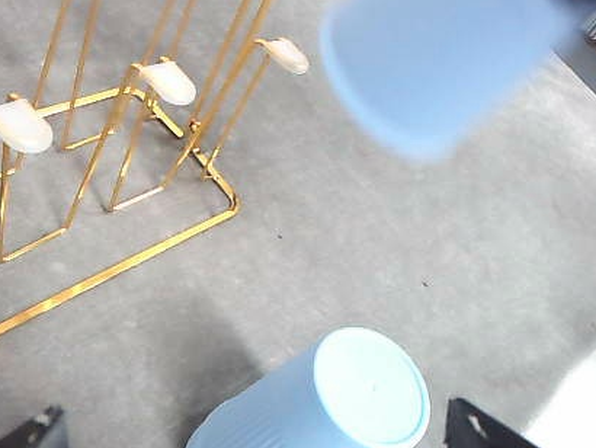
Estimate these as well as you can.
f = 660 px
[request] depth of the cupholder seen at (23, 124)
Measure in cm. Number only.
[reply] 24.7
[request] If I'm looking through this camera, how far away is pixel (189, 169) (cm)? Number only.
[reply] 48.6
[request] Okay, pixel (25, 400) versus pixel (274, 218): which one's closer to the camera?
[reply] pixel (25, 400)
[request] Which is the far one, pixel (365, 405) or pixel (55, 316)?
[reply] pixel (55, 316)
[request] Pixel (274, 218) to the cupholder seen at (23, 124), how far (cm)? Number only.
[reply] 26.6
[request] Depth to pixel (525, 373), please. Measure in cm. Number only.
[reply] 52.8
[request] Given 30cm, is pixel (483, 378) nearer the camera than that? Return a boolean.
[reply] false
